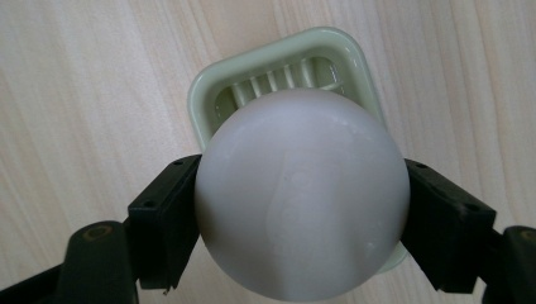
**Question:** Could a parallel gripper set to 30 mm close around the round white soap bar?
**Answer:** No.

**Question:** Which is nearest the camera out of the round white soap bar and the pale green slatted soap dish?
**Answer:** round white soap bar

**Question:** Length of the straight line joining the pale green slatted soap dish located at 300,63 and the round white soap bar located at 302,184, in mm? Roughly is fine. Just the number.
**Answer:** 88

